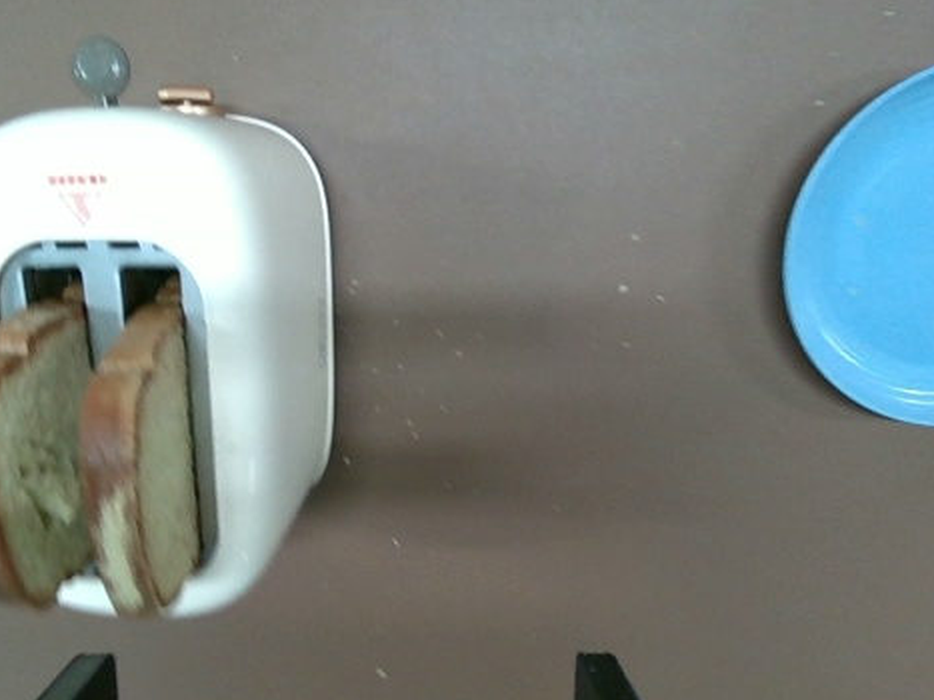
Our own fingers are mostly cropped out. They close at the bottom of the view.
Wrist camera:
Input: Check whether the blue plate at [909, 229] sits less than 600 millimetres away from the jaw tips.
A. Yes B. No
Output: A
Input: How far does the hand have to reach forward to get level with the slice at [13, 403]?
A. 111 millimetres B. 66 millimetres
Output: A
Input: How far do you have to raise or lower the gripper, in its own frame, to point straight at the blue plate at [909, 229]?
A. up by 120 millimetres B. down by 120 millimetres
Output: A
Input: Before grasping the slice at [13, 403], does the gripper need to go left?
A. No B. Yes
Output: B
